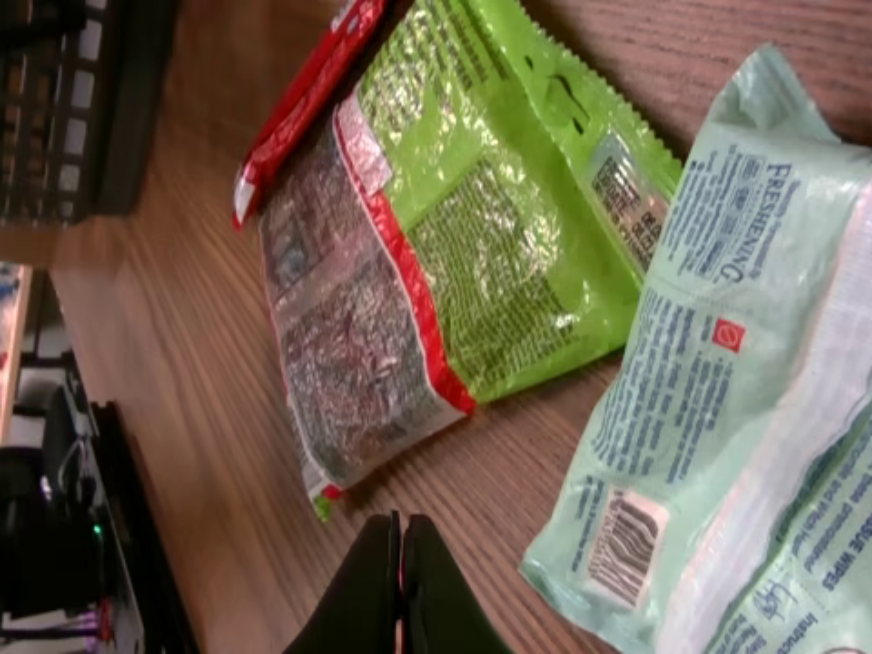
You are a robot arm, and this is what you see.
Width of the barcode at pixel (633, 525) please. Reply in plain English.
About 1.1 cm across.
I'd like the distance from the camera to the barcode at pixel (633, 525). Reply in plain English.
The barcode at pixel (633, 525) sits about 12.1 cm away.
Estimate the distance between the camera and the packet at pixel (814, 229). Reply in plain English.
That's 9.0 cm.
